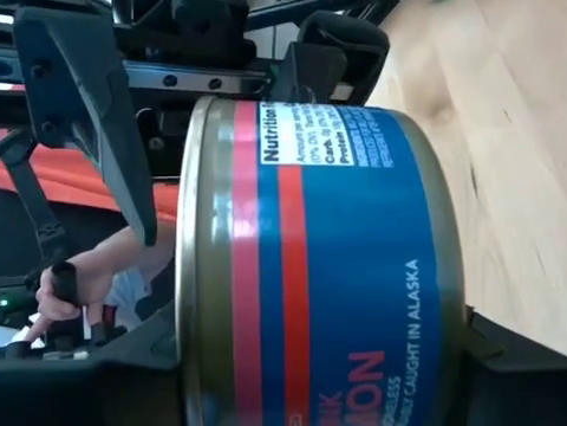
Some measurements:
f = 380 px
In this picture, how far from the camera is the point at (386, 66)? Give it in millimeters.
493
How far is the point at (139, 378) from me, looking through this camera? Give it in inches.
1.7
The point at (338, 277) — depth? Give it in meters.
0.065
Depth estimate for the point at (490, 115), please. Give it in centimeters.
31.5
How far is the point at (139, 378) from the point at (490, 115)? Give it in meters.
0.343
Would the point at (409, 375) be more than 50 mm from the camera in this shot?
yes
